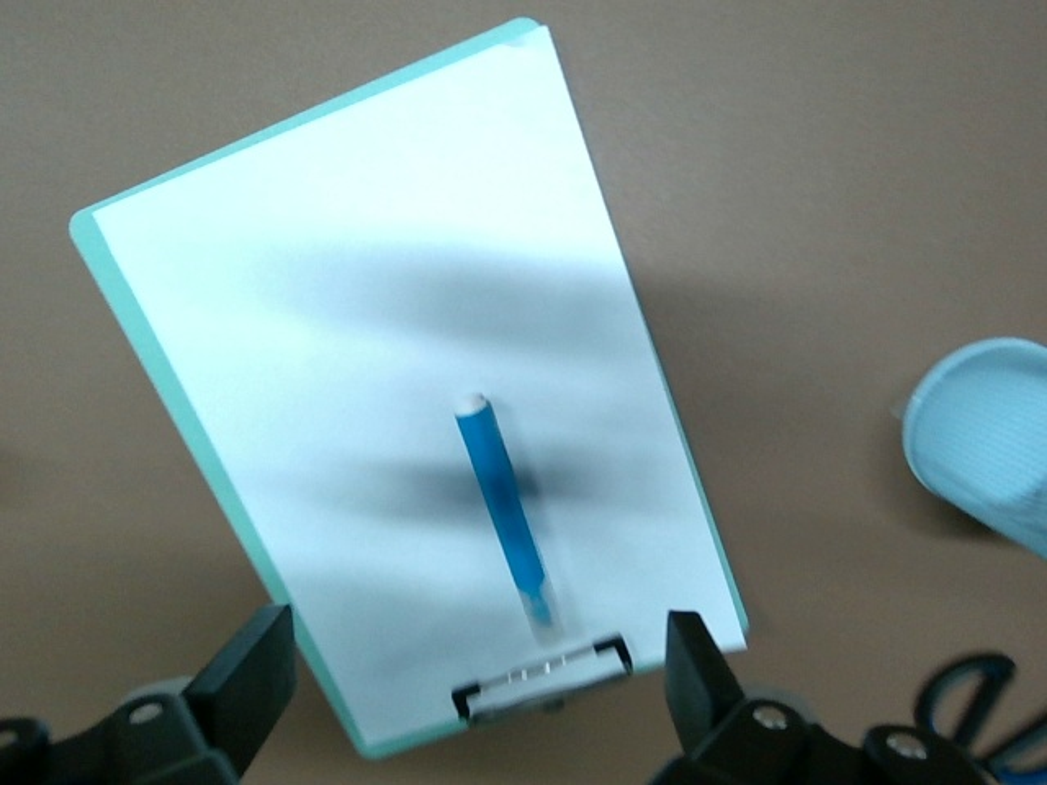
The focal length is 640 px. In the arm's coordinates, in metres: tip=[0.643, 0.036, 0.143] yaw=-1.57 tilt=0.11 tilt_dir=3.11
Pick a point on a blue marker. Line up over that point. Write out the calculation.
Blue marker: at (478, 424)
Going straight down, the gripper lands at: (501, 462)
Error right in the image ≈ -0.010 m
Error up in the image ≈ 0.018 m
Image right, in the arm's axes = (cos(yaw), sin(yaw)) = (cos(-1.57), sin(-1.57)) = (0.001, -1.000)
Image up, in the arm's axes = (-sin(yaw), cos(yaw)) = (1.000, 0.001)
Move = error right × image right + error up × image up = -0.010 × (0.001, -1.000) + 0.018 × (1.000, 0.001) = (0.018, 0.010) m
Goal = tip + move = (0.643, 0.036) + (0.018, 0.010) = (0.661, 0.046) m
Distance to move = √(0.018² + 0.010²) = 0.021 m
Lined up to begin with (within 0.02 m)? 0.021 ≥ 0.02, so no
